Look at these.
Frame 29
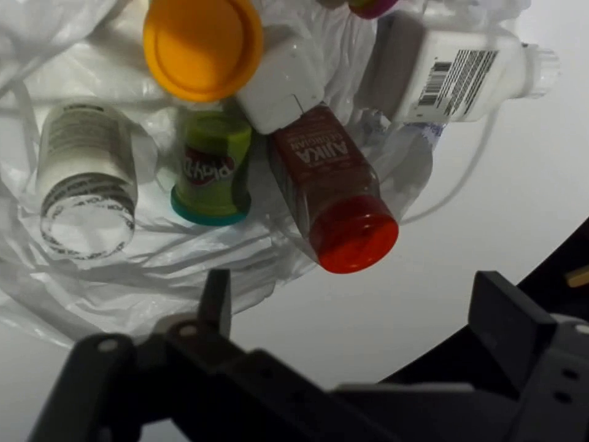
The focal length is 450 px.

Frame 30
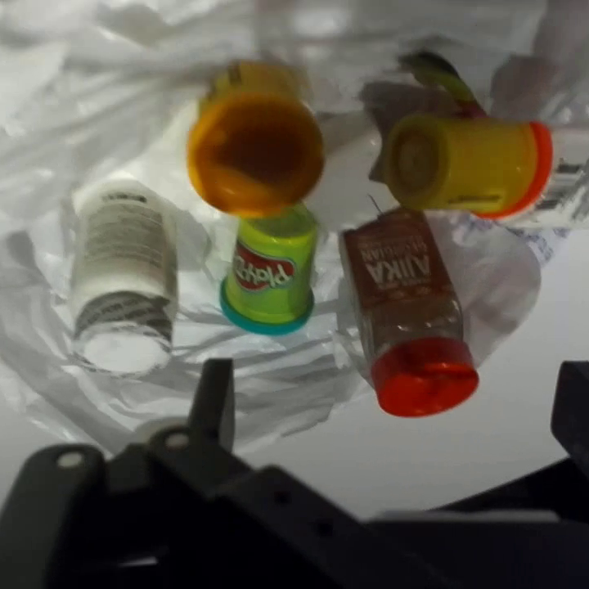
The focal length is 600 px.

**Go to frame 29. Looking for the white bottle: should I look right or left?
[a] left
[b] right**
b

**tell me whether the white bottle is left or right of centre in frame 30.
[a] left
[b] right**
a

